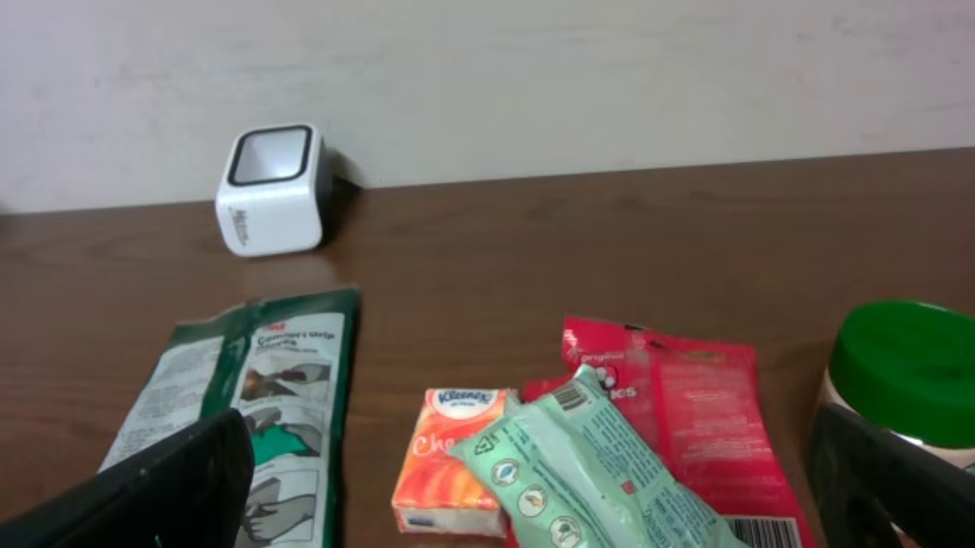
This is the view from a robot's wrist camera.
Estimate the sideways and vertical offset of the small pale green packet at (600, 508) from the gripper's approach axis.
Right: 3.0 cm and down: 10.3 cm.
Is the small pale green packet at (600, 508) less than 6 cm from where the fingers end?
No.
